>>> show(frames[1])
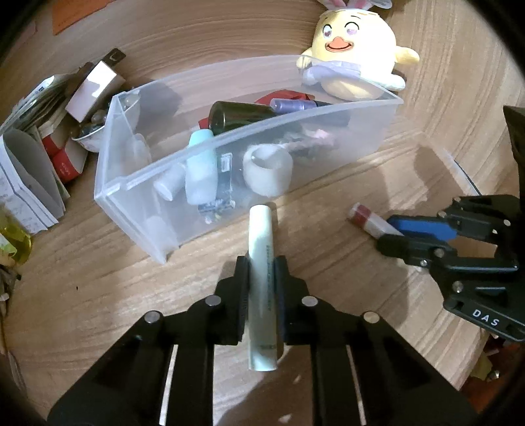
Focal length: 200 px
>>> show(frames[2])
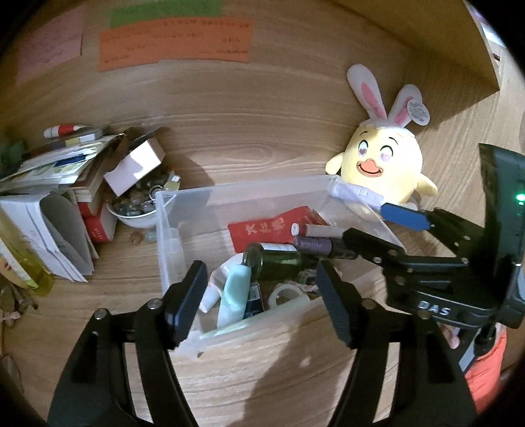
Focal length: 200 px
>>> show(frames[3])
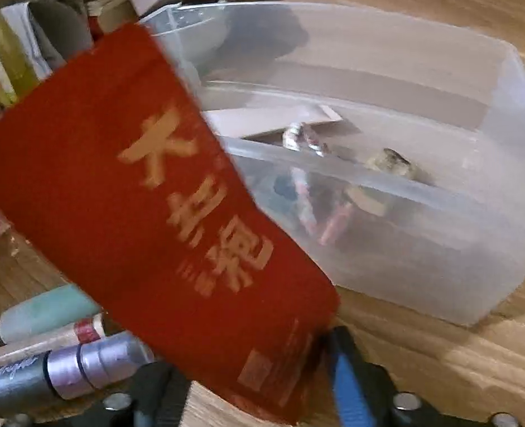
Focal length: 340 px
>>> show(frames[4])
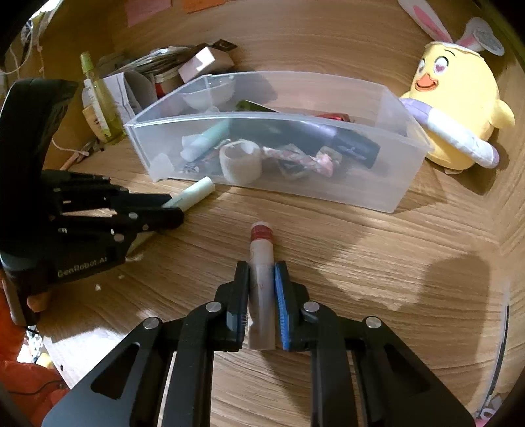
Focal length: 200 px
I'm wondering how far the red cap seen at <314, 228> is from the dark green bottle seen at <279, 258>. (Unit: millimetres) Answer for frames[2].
67
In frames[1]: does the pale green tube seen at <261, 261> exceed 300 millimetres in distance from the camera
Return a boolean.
false
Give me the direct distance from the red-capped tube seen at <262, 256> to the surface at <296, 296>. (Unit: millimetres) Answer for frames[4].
40
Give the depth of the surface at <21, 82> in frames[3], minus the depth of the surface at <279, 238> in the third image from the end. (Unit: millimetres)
57
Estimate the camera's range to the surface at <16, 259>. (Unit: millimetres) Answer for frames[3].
191
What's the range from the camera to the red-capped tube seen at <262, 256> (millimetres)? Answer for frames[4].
122
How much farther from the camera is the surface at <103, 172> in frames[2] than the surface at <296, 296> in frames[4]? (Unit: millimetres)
99
